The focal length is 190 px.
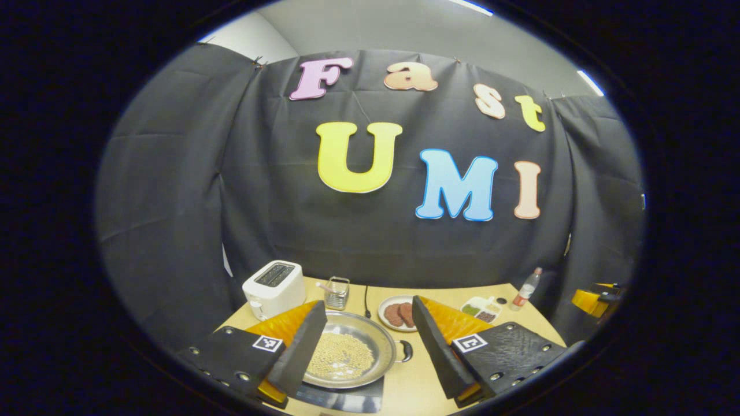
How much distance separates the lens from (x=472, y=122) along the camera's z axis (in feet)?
2.082

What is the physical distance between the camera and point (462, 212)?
70.6 centimetres

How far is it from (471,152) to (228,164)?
3.708ft

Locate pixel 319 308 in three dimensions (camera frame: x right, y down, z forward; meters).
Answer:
(-0.041, 0.091, 0.129)

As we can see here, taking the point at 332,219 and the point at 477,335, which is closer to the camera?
the point at 477,335

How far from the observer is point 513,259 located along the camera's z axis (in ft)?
2.416

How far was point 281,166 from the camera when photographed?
0.689 m

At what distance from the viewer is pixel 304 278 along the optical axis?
0.783m

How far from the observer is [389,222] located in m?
0.722

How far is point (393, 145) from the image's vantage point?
66.9 centimetres

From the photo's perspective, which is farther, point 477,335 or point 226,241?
point 226,241

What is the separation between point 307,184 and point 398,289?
0.645 meters

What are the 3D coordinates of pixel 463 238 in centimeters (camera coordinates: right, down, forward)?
(41.4, 13.5, 72.6)

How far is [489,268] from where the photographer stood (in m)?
0.747

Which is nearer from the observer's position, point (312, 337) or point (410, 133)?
point (312, 337)

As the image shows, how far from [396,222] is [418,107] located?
55.8cm

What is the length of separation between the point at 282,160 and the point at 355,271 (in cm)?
62.1
